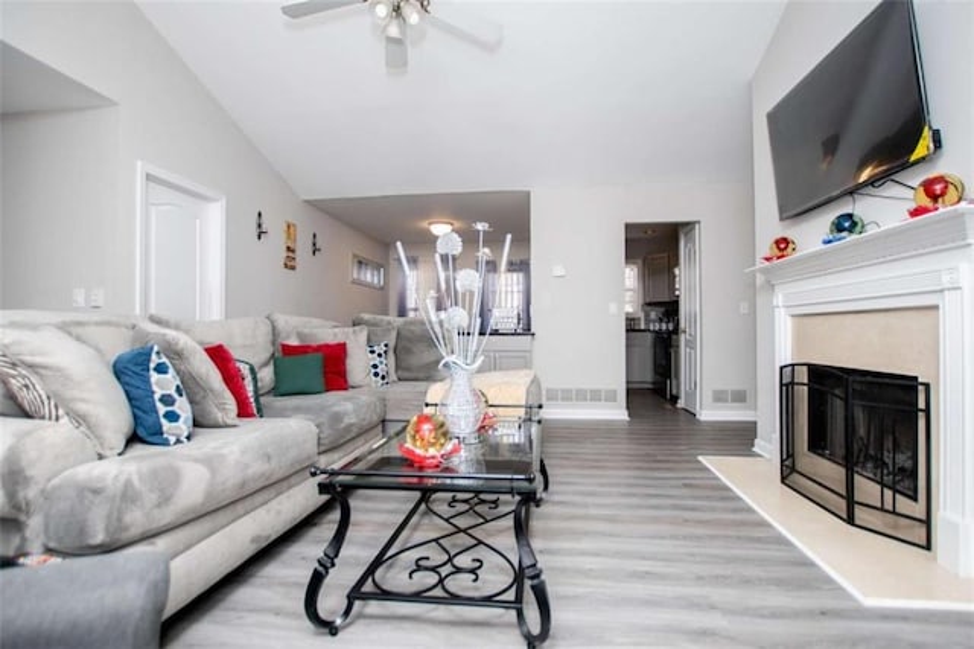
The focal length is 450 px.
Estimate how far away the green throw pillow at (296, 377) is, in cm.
296.7
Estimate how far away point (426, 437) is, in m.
1.580
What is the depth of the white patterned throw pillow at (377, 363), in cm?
365.2
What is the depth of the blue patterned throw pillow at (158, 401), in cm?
165.3
